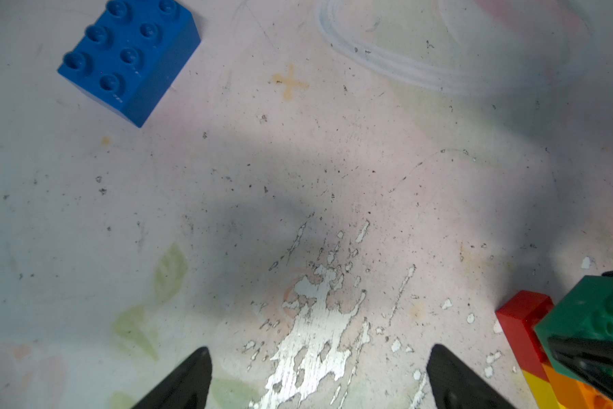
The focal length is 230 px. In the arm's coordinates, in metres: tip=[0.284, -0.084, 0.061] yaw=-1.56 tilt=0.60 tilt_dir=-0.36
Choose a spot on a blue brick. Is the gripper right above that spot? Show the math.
Blue brick: pixel (127, 56)
Spot straight below the gripper: (300, 309)
Offset right in the image ≈ -0.094 m
Offset up in the image ≈ 0.130 m
Image right, in the arm's axes = (cos(yaw), sin(yaw)) = (cos(-1.56), sin(-1.56)) = (0.011, -1.000)
Image up, in the arm's axes = (-sin(yaw), cos(yaw)) = (1.000, 0.011)
Move = offset right × image right + offset up × image up = -0.094 × (0.011, -1.000) + 0.130 × (1.000, 0.011) = (0.129, 0.095) m
New position = tip + move = (0.284, -0.084) + (0.129, 0.095) = (0.413, 0.011) m
Distance to move = √(0.129² + 0.095²) = 0.160 m
Lined up (within 0.02 m)? 0.160 ≥ 0.02, so no
